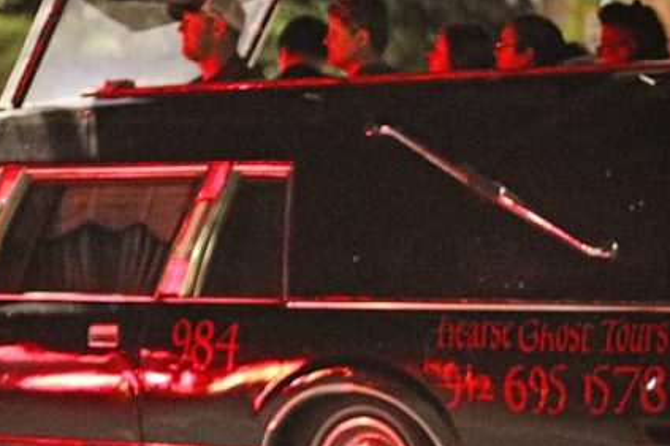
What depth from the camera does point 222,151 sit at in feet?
34.1

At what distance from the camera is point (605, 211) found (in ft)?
31.2

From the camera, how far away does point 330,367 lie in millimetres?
9864

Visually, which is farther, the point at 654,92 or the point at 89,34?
the point at 89,34

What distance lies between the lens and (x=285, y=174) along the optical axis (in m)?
10.2

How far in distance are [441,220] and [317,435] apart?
86 centimetres

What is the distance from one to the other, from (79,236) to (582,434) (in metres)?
2.25

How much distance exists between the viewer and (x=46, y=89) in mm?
11327

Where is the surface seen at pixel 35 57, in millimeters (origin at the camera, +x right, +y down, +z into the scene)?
(-1155, -639, 11078)

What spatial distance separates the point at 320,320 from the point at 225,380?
417 mm

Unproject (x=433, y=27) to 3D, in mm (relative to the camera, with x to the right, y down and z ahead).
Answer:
(1283, -2556, 37671)

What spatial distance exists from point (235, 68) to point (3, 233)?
1.23 meters

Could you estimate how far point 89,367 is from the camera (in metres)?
10.3

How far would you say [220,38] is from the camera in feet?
37.6

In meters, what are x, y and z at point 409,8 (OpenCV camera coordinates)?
(0.97, -2.79, 37.45)

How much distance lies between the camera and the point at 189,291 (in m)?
10.2

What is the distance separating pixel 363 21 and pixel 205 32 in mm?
691

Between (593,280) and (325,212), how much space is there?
1.12 meters

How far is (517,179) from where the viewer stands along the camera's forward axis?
383 inches

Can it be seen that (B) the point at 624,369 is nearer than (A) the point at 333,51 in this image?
Yes
